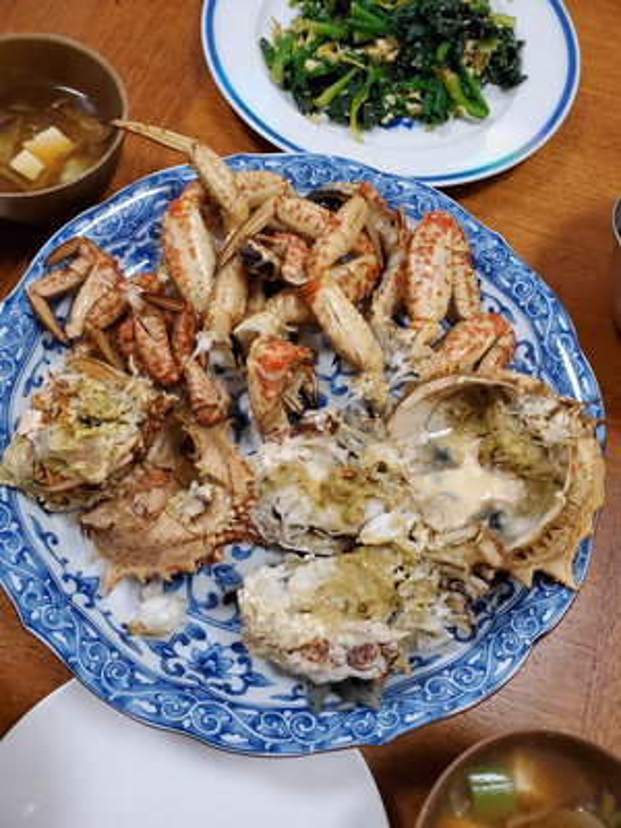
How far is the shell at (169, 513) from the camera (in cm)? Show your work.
Opposite edges: (80, 524), (249, 467)
Actual span ≈ 8.5 cm
Span in pixels = √((249 − 80)² + (524 − 467)²) = 178 px
Focal length ≈ 620 px
Depth = focal length × actual span ÷ span in pixels = 620 × 8.5 ÷ 178 = 29.6 cm
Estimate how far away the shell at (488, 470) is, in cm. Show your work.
Opposite edges: (387, 437), (597, 437)
Actual span ≈ 10.5 cm
Span in pixels = 597 − 387 = 210 px
Depth = focal length × actual span ÷ span in pixels = 620 × 10.5 ÷ 210 = 31.0 cm
